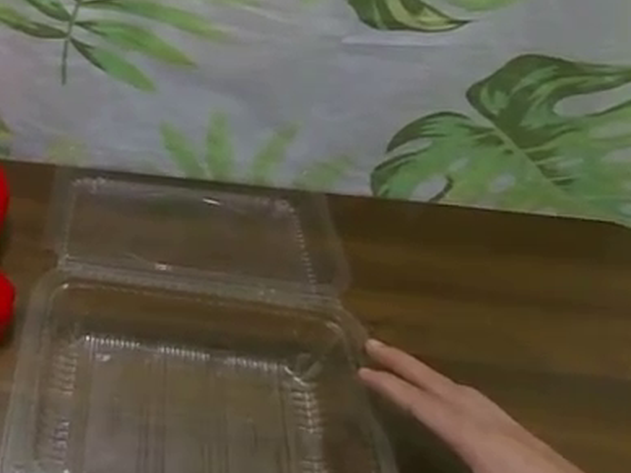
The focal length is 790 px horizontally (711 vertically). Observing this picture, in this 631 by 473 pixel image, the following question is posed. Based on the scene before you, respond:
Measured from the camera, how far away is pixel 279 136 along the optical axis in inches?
27.48

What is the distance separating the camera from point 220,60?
2.020 feet

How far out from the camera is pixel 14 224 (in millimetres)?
614

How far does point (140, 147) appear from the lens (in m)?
0.702

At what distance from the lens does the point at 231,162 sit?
73.4 centimetres

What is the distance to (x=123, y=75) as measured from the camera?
614 millimetres
